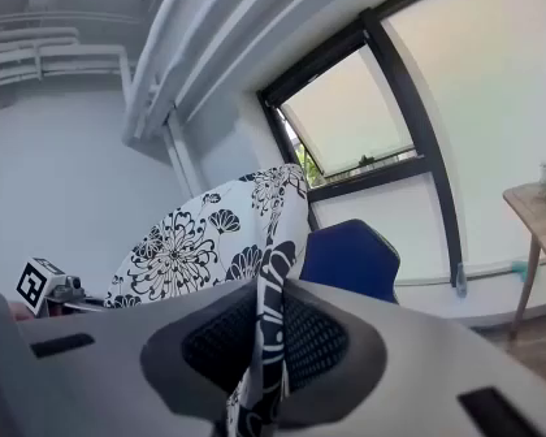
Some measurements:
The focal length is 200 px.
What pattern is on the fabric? Black and white floral
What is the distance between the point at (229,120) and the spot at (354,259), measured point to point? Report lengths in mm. 992 millimetres
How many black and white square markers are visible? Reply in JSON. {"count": 1}
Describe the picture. A wide-angle view of a room shows a grey surface with black parts in front, a black and white floral fabric, a blue object behind it, a dark-framed window, white pipes and part of a wooden table.
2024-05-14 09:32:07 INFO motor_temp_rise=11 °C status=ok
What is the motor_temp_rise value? 11 °C
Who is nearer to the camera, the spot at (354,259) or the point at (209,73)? the spot at (354,259)
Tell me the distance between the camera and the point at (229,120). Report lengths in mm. 1060 millimetres
